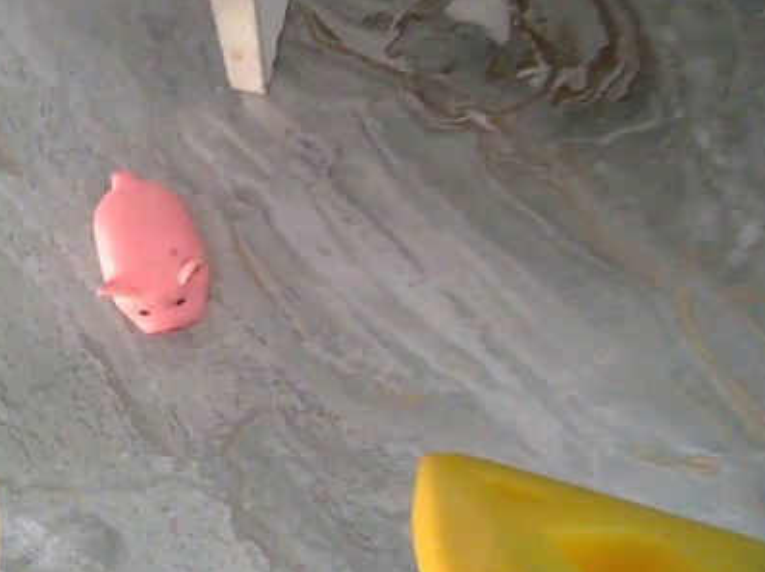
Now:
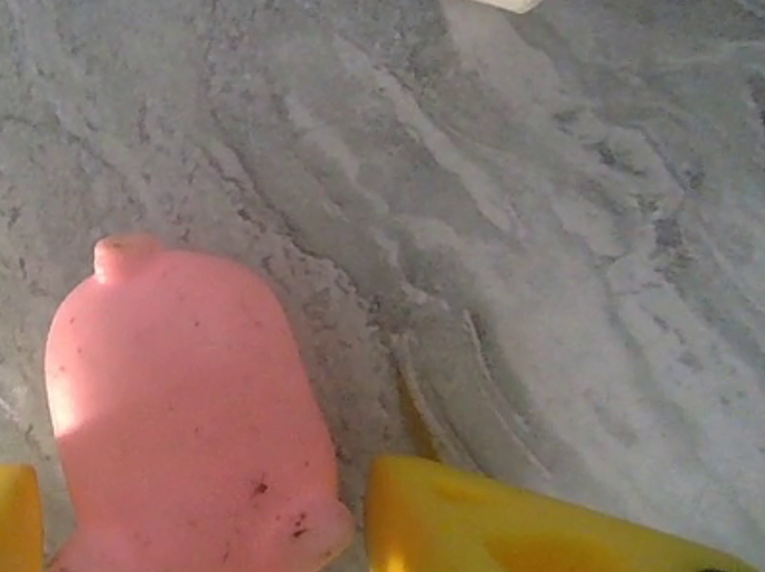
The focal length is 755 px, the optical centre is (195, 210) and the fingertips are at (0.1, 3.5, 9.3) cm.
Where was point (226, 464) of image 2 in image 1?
[162, 244]
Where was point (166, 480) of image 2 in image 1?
[140, 253]
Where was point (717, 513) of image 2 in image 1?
[366, 280]
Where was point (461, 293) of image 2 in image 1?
[257, 202]
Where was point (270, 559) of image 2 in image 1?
[179, 278]
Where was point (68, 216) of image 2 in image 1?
[97, 187]
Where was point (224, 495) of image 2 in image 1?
[161, 255]
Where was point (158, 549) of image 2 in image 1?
[137, 276]
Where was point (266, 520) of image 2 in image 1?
[177, 264]
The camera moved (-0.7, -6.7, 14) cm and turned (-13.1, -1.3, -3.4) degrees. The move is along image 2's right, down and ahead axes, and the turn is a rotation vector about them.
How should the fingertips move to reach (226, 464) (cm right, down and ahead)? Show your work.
Match in image 1: (162, 244)
Lens distortion: small
Corrected for the turn = (162, 244) rotated by (13.1, 1.3, 3.4) degrees = (182, 68)
Disparity in y = 68 − 464 = -396 px
Pixels from centre = 68 − 210 = -142 px
Depth = (focal length × move down − pixels from centre × move ahead) / disparity = (755 × (-6.7) − (-142) × 14) / (-396) = (-5058.5 − (-1988)) / (-396) = -3070.5 / (-396) = 7.8 cm
Right of the camera = (x − centre x) × depth / focal length = (226 − 195) × 7.8 / 755 = 0.3 cm
Down from the camera = (y − centre y) × depth / focal length = (464 − 210) × 7.8 / 755 = 2.6 cm
Offset = (right, down, depth) − fingertips = (0.3, 2.6, 7.8) − (0.1, 3.5, 9.3) = (0.2, -0.9, -1.5) cm
If I closed now, would that point be between the fingertips? maybe
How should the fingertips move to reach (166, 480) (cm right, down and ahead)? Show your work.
Match in image 1: (140, 253)
Lens distortion: small
Corrected for the turn = (140, 253) rotated by (13.1, 1.3, 3.4) degrees = (159, 76)
Disparity in y = 76 − 480 = -404 px
Pixels from centre = 76 − 210 = -134 px
Depth = (focal length × move down − pixels from centre × move ahead) / disparity = (755 × (-6.7) − (-134) × 14) / (-404) = (-5058.5 − (-1876)) / (-404) = -3182.5 / (-404) = 7.9 cm
Right of the camera = (x − centre x) × depth / focal length = (166 − 195) × 7.9 / 755 = -0.3 cm
Down from the camera = (y − centre y) × depth / focal length = (480 − 210) × 7.9 / 755 = 2.8 cm
Offset = (right, down, depth) − fingertips = (-0.3, 2.8, 7.9) − (0.1, 3.5, 9.3) = (-0.4, -0.7, -1.4) cm
If I closed now, would that point be between the fingertips? maybe
